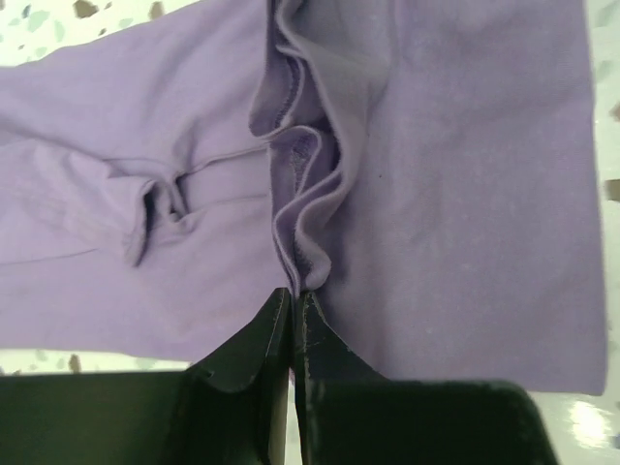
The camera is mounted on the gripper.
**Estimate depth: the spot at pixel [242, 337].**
9.5 cm.

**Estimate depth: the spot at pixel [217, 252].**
24.6 cm.

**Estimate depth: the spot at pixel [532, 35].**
18.0 cm.

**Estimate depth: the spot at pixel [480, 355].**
18.3 cm.

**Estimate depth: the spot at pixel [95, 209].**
25.2 cm.

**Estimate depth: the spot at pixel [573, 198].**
17.8 cm.

